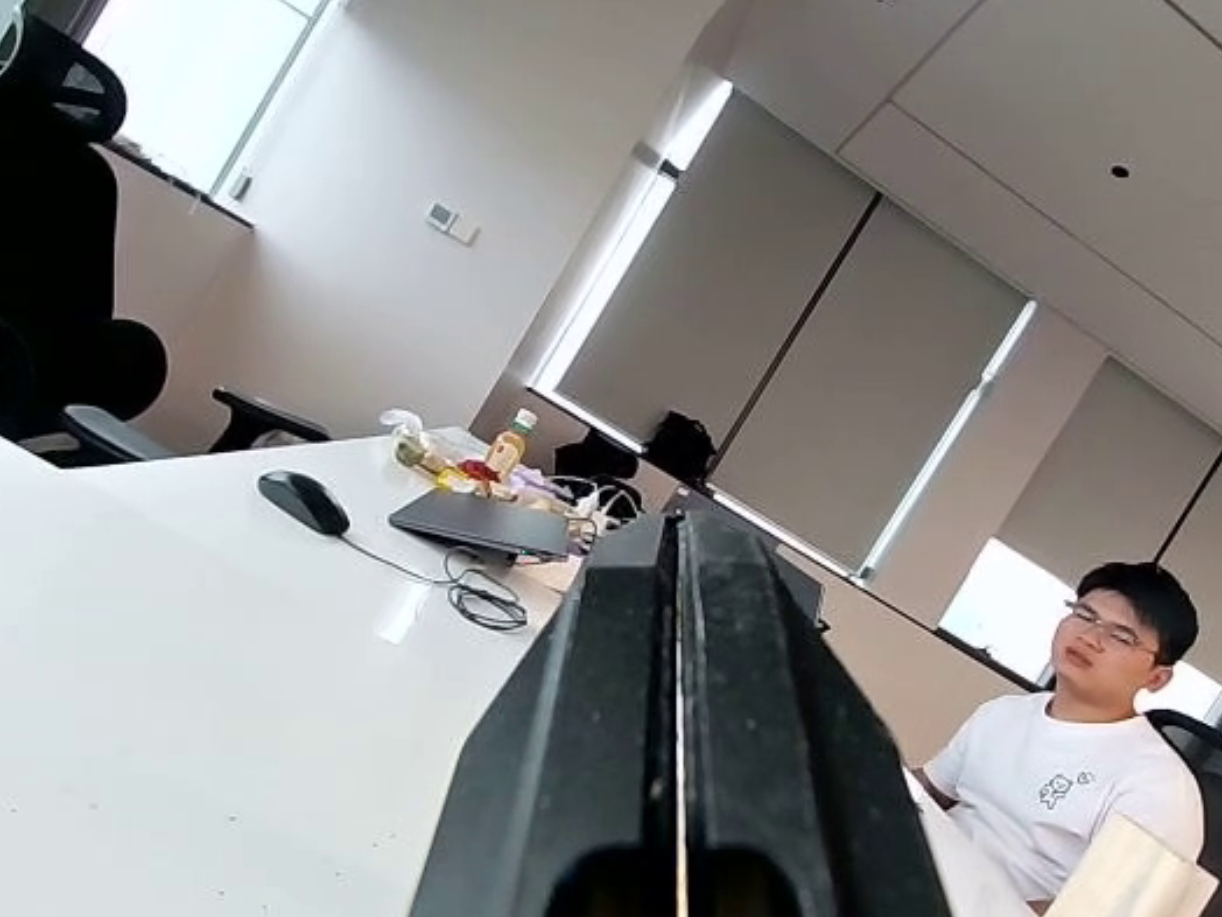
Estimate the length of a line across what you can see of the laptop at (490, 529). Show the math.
Physical size ≈ 23.5 cm
Opposite edges: (399, 509), (567, 547)
Size in the image = √((567 − 399)² + (547 − 509)²) = 172 px
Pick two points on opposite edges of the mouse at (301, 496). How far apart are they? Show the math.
Physical size ≈ 10.0 cm
Opposite edges: (268, 474), (349, 528)
Size in the image = √((349 − 268)² + (528 − 474)²) = 97 px
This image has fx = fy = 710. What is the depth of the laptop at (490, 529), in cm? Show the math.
Distance = focal length × physical size ÷ size in the image = 710 × 23.5 ÷ 172 = 97.0 cm
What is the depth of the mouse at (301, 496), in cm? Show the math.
Distance = focal length × physical size ÷ size in the image = 710 × 10.0 ÷ 97 = 73.2 cm
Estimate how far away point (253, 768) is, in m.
0.375
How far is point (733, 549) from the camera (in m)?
0.080
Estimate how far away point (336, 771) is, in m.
0.412
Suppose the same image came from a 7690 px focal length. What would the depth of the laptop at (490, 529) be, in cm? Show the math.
Distance = focal length × physical size ÷ size in the image = 7690 × 23.5 ÷ 172 = 1050.7 cm
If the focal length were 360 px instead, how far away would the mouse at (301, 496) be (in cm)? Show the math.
Distance = focal length × physical size ÷ size in the image = 360 × 10.0 ÷ 97 = 37.1 cm
